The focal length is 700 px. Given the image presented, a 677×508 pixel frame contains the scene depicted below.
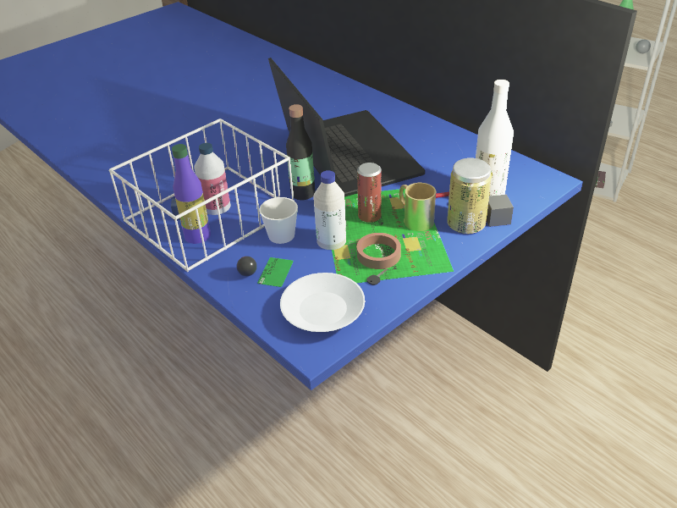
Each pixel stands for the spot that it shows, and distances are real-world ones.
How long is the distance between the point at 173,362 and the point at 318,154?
3.151 ft

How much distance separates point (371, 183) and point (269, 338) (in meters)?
0.420

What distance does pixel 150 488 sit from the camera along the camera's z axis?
1912 mm

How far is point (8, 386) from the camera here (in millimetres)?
2207

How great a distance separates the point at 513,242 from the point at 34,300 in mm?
1686

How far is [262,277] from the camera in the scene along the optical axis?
1.469 m

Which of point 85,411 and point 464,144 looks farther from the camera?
point 85,411

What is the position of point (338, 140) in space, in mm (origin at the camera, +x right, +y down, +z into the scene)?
(1, -301, 1856)

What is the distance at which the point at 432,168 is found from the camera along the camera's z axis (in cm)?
176.2

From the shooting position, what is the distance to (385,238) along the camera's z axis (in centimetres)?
152.6

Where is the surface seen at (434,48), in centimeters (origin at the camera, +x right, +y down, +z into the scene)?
(26.1, -55.8, 189.6)

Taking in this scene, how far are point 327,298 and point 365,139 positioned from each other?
1.993 ft

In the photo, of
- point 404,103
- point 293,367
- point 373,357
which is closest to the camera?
point 293,367

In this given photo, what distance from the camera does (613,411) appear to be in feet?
6.726

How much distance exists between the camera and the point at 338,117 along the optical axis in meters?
1.956

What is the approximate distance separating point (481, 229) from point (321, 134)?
413mm

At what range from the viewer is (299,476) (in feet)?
6.309

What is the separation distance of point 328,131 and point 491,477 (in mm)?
1038

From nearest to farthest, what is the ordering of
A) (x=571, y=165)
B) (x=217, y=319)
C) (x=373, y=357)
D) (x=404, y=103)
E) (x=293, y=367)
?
(x=293, y=367)
(x=571, y=165)
(x=404, y=103)
(x=373, y=357)
(x=217, y=319)

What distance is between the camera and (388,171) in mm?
1738

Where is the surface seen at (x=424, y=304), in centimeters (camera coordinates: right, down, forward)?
(17.5, 10.3, 142.1)

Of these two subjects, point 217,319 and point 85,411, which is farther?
point 217,319
